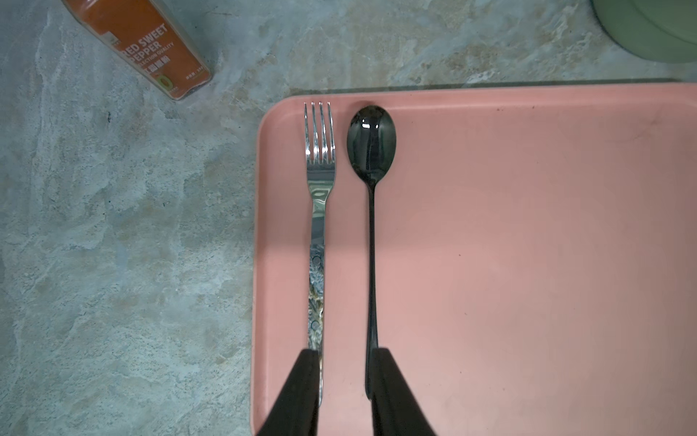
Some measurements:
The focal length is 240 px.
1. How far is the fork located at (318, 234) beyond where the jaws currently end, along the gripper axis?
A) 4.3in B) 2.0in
A
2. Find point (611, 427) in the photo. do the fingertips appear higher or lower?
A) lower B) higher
B
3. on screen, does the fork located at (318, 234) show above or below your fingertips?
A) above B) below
A
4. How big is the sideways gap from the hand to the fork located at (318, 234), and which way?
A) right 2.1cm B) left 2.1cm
B
